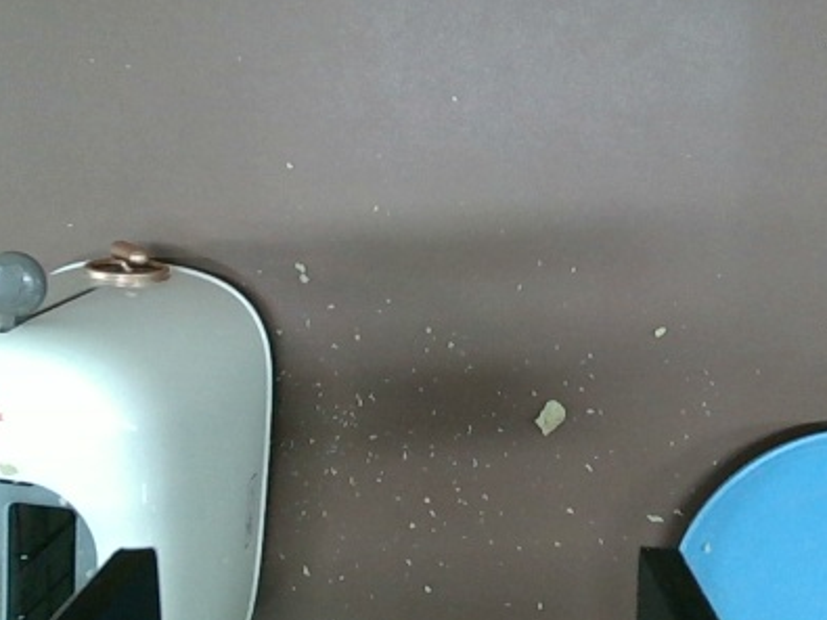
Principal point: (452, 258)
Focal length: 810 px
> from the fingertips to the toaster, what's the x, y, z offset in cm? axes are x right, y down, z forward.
[-11.7, -0.7, 12.0]
